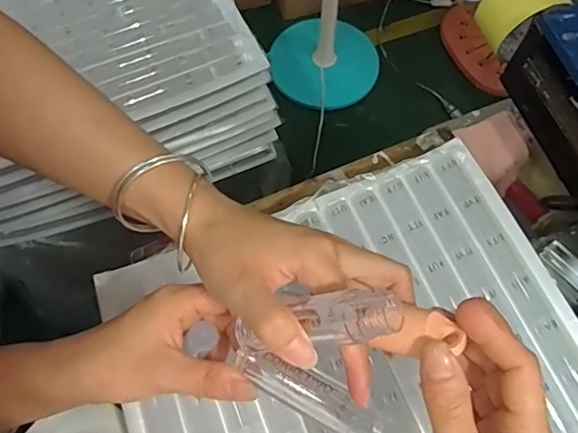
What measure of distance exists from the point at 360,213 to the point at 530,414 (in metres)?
0.238

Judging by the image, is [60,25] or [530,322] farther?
[60,25]

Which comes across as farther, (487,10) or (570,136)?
(487,10)

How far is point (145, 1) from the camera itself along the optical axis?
695mm

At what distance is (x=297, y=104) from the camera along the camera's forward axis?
127.7 centimetres

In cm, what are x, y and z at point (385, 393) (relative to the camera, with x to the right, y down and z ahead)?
(7.2, 13.0, 39.4)

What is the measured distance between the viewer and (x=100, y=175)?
31.4 centimetres

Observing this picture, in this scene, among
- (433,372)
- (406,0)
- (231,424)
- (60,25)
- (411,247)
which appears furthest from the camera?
(406,0)

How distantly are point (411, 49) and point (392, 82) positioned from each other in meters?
0.142

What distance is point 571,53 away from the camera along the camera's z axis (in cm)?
41.8

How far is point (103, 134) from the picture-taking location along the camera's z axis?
31.4 cm

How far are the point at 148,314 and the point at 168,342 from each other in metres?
0.019

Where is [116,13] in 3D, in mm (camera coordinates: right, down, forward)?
(-228, -269, 683)

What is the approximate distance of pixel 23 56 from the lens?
330 millimetres

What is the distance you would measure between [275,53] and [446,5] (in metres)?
0.506

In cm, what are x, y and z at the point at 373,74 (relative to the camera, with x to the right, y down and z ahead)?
(21.3, -35.8, 130.0)

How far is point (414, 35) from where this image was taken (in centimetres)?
140.3

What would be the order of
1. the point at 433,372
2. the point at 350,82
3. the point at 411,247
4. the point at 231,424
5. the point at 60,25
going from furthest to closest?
the point at 350,82 → the point at 60,25 → the point at 411,247 → the point at 231,424 → the point at 433,372

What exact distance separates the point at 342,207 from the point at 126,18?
17.02 inches

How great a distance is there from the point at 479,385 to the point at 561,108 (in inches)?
11.42

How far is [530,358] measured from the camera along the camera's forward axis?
0.245 meters

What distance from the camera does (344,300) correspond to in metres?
0.248
